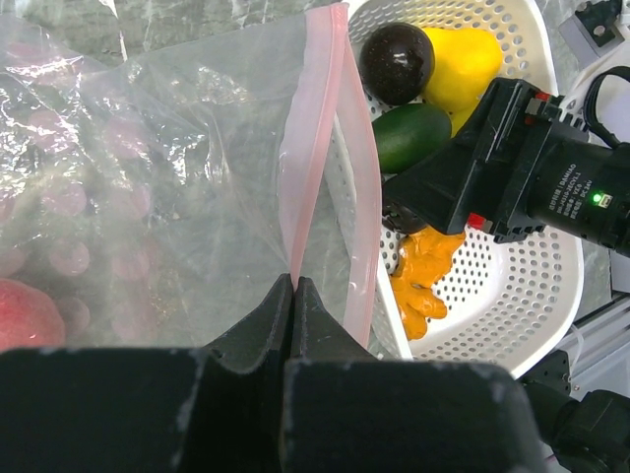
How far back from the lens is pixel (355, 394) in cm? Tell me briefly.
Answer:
3.1 cm, roughly.
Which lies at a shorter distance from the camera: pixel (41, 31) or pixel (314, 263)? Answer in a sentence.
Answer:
The nearer one is pixel (41, 31).
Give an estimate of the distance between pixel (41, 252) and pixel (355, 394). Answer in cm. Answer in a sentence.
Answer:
They're about 30.4 cm apart.
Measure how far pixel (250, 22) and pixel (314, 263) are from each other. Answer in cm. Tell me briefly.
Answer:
Somewhere around 21.3 cm.
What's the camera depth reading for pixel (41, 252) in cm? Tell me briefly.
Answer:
26.6 cm.
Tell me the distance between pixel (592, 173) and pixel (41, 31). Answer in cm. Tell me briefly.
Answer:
About 35.8 cm.
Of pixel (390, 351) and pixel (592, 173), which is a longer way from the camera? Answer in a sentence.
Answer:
I think pixel (390, 351).
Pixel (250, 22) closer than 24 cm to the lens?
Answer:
no
